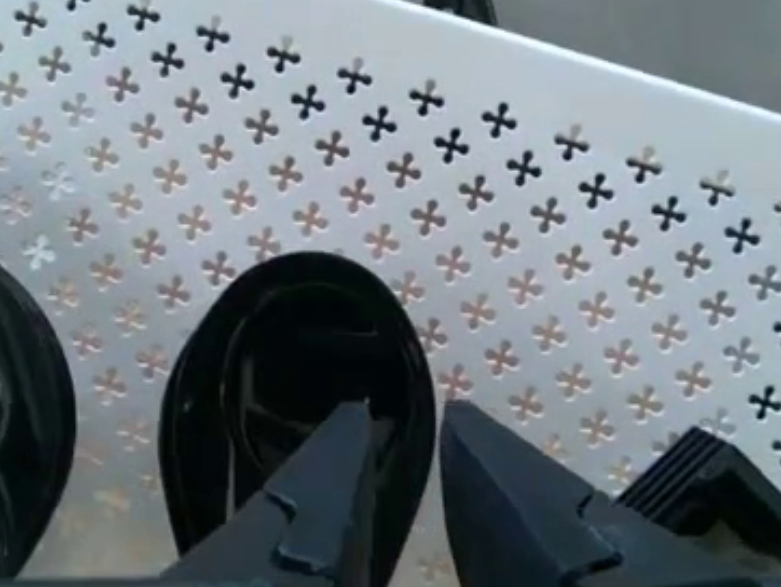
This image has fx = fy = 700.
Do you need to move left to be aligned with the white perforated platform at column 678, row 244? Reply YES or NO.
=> NO.
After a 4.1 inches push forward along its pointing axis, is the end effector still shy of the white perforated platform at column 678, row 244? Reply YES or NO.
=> NO.
